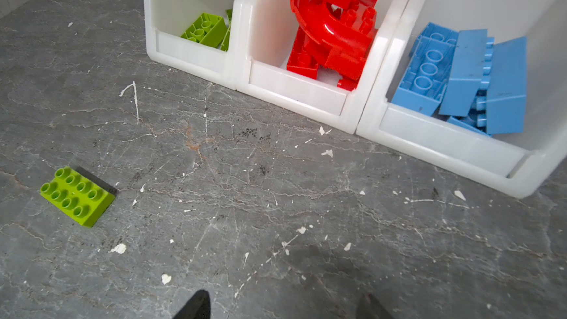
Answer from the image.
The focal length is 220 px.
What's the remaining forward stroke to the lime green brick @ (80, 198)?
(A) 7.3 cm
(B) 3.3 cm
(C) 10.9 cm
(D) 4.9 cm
(C) 10.9 cm
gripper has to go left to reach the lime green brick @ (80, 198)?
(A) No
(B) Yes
(B) Yes
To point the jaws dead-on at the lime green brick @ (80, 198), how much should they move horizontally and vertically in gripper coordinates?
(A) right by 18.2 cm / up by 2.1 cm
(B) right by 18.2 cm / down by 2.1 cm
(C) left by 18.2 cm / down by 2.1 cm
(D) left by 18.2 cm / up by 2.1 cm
(C) left by 18.2 cm / down by 2.1 cm
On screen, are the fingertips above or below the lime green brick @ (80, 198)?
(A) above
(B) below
(B) below
